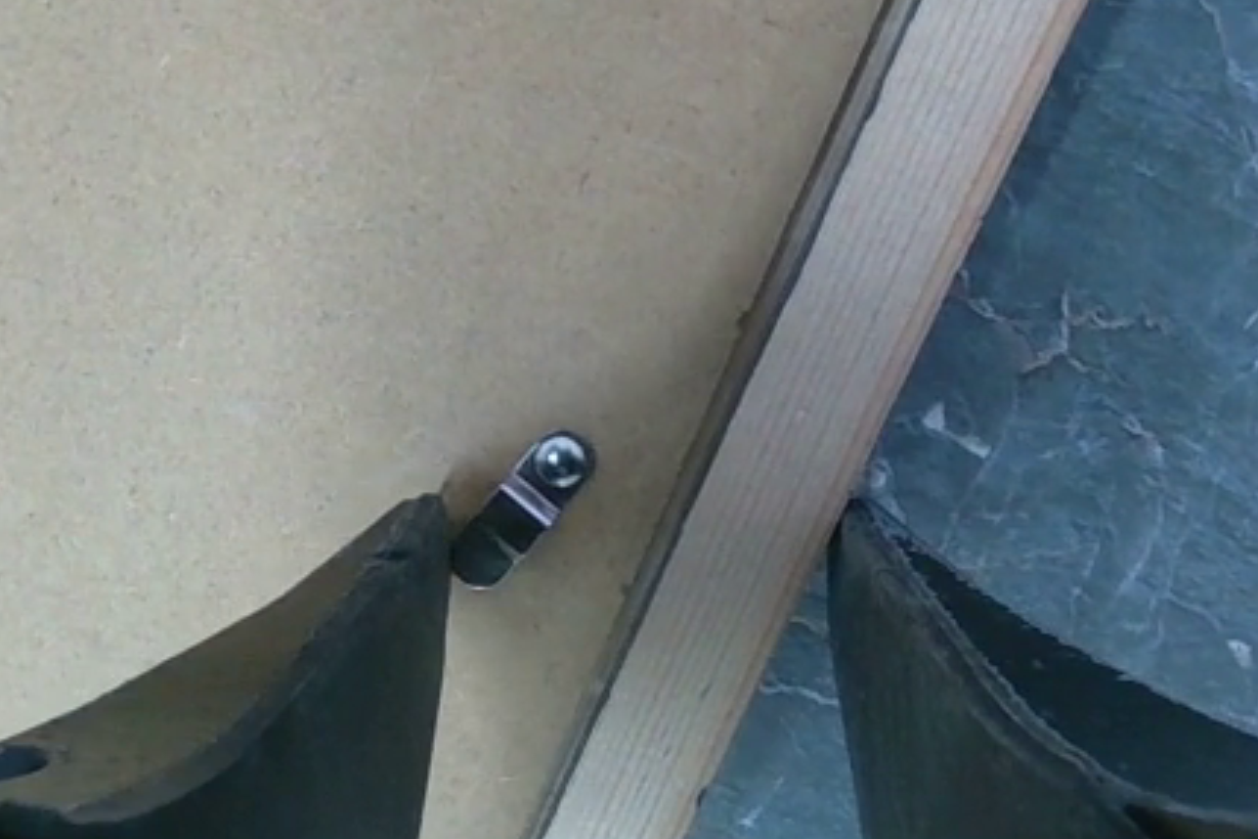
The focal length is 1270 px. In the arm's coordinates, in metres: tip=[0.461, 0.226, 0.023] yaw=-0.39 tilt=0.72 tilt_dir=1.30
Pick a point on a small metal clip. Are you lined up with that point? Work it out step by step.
Small metal clip: at (555, 467)
Where the gripper would land, going straight down: (640, 516)
Error right in the picture ≈ -0.011 m
Error up in the picture ≈ 0.005 m
Picture right, in the arm's axes = (cos(yaw), sin(yaw)) = (cos(-0.39), sin(-0.39)) = (0.925, -0.380)
Picture up, in the arm's axes = (-sin(yaw), cos(yaw)) = (0.380, 0.925)
Move = error right × picture right + error up × picture up = -0.011 × (0.925, -0.380) + 0.005 × (0.380, 0.925) = (-0.008, 0.009) m
Goal = tip + move = (0.461, 0.226) + (-0.008, 0.009) = (0.453, 0.235) m
Distance to move = √((-0.008)² + 0.009²) = 0.012 m
Lined up (within 0.02 m)? 0.012 < 0.02, so yes
